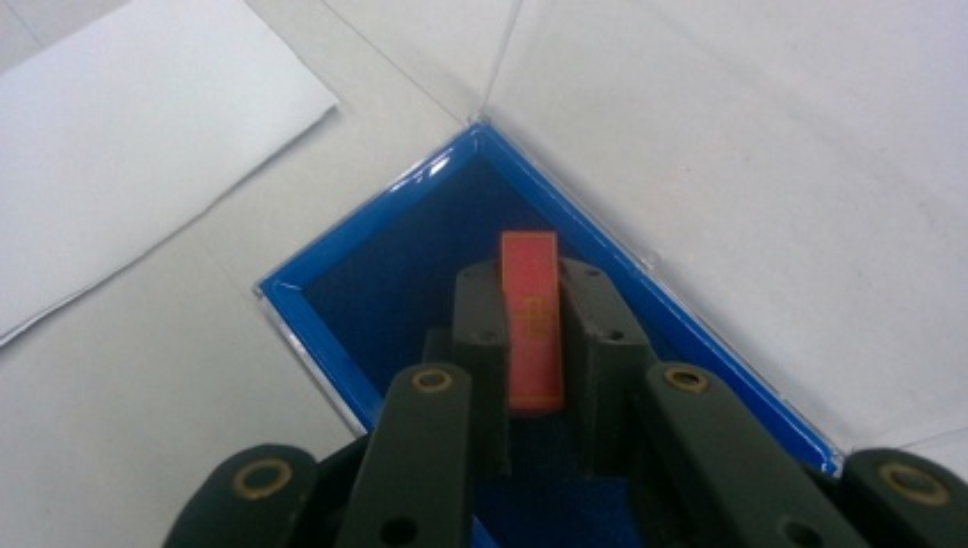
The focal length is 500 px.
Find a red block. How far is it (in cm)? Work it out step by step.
Location: (528, 247)
Edges: (528, 233), (535, 413)
Apparent size = sqrt((535 - 528)^2 + (413 - 233)^2) = 180 px
Actual size: about 3.5 cm
Distance from the camera = focal length * actual size / apparent size = 500 * 3.5 / 180 = 9.7 cm
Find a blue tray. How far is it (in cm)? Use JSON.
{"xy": [357, 295], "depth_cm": 13.6}
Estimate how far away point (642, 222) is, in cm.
15.9
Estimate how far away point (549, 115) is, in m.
0.174
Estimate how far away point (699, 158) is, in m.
0.166
